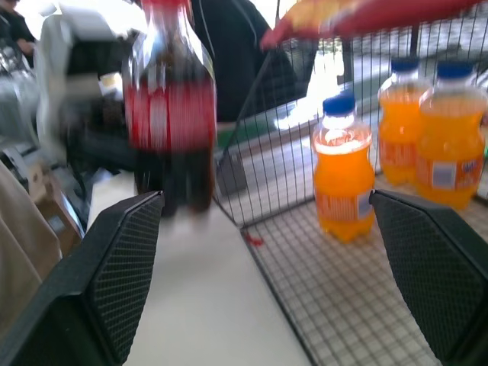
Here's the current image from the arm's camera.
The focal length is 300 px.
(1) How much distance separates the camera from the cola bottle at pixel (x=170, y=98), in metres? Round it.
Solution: 0.17
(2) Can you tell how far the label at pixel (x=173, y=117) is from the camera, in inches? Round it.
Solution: 7
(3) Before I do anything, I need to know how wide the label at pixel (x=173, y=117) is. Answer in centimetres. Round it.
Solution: 4
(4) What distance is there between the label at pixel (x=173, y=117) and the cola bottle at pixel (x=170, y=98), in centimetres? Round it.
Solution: 1
